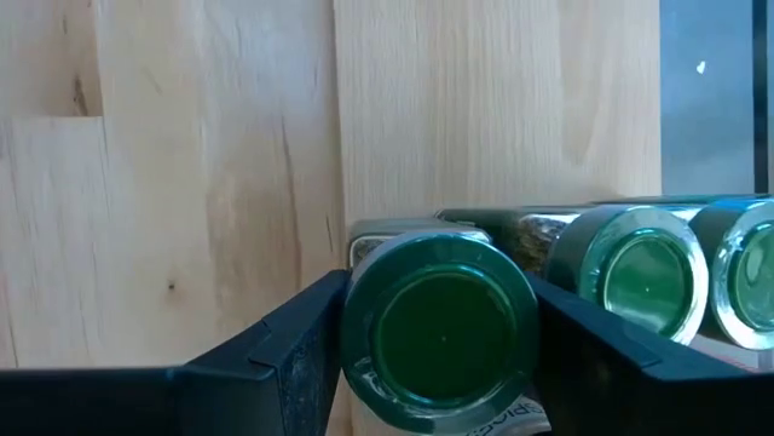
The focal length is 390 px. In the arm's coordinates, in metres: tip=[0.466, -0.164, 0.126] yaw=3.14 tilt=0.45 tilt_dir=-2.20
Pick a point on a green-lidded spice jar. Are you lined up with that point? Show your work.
Green-lidded spice jar: pixel (438, 317)
Going straight down, the gripper lands at: (431, 286)
Error right in the picture ≈ -0.008 m
Error up in the picture ≈ -0.002 m
Picture right, in the arm's axes = (cos(yaw), sin(yaw)) = (cos(3.14), sin(3.14)) = (-1.000, 0.002)
Picture up, in the arm's axes = (-sin(yaw), cos(yaw)) = (-0.002, -1.000)
Move = error right * picture right + error up * picture up = -0.008 * (-1.000, 0.002) + (-0.002) * (-0.002, -1.000) = (0.008, 0.002) m
Target = tip + move = (0.466, -0.164) + (0.008, 0.002) = (0.474, -0.162) m
Length of the move = sqrt(0.008^2 + 0.002^2) = 0.008 m
Lined up (within 0.02 m)? 0.008 < 0.02, so yes
